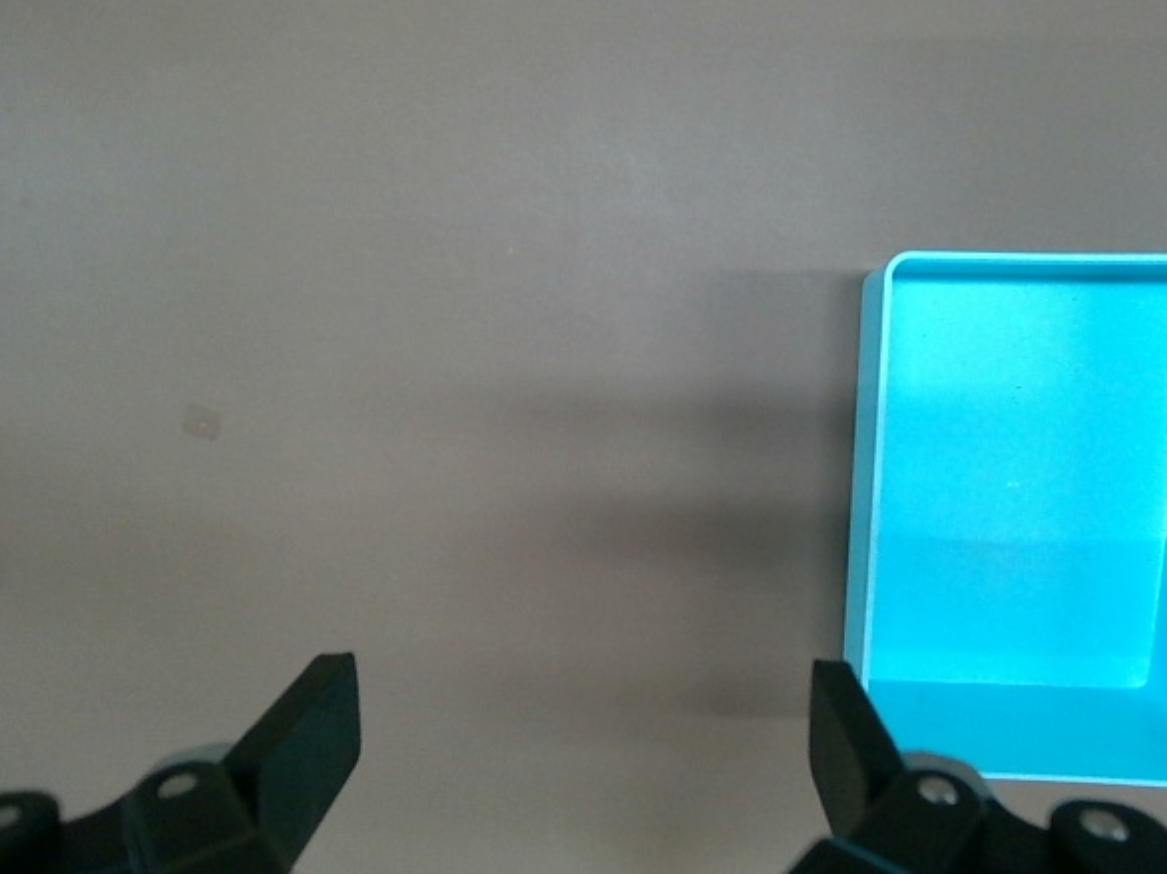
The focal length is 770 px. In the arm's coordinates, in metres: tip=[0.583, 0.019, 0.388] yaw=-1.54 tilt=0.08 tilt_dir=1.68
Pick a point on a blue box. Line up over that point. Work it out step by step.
Blue box: at (869, 516)
Where the gripper would land: (663, 416)
Gap right in the image ≈ 0.130 m
Gap up in the image ≈ -0.053 m
Image right, in the arm's axes = (cos(yaw), sin(yaw)) = (cos(-1.54), sin(-1.54)) = (0.031, -1.000)
Image up, in the arm's axes = (-sin(yaw), cos(yaw)) = (1.000, 0.031)
Move = gap right × image right + gap up × image up = 0.130 × (0.031, -1.000) + (-0.053) × (1.000, 0.031) = (-0.049, -0.132) m
Goal = tip + move = (0.583, 0.019) + (-0.049, -0.132) = (0.534, -0.113) m
Distance to move = √((-0.049)² + (-0.132)²) = 0.141 m
Already lined up (within 0.02 m)? 0.141 ≥ 0.02, so no
